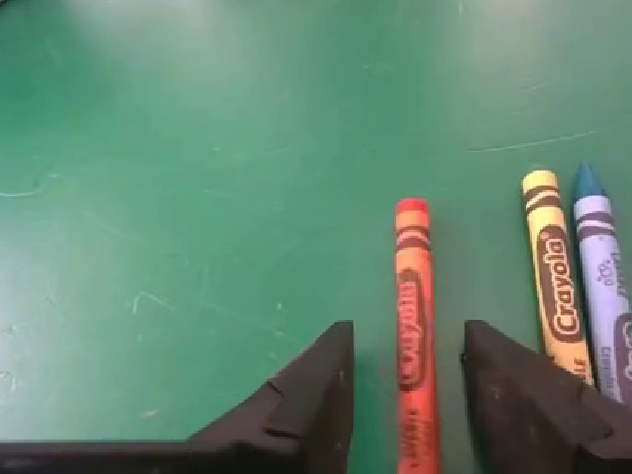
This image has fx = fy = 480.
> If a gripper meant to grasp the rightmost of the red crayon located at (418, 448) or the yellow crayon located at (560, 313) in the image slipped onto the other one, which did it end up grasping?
the red crayon
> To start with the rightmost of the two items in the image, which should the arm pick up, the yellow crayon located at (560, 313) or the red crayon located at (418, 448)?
the yellow crayon
